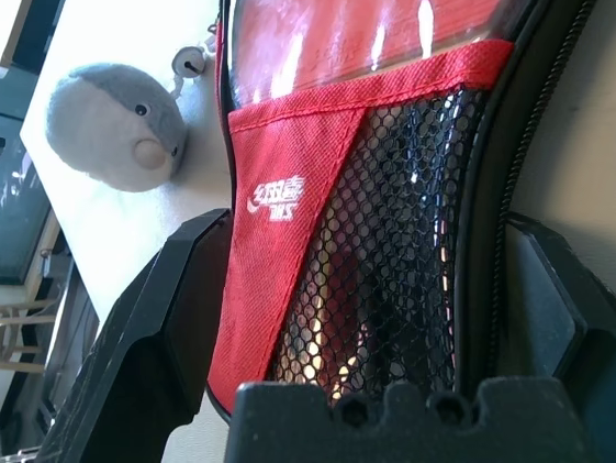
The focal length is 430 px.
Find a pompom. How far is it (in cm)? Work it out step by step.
Position in the image: (113, 128)
Opposite edges: (93, 177), (143, 71)
Span in the image = √((143 − 93)² + (177 − 71)²) = 117 px
True span ≈ 6.8 cm
Depth = focal length × true span / span in the image = 430 × 6.8 / 117 = 25.0 cm
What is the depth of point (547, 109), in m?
0.115
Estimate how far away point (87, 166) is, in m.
0.244
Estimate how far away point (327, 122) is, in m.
0.145
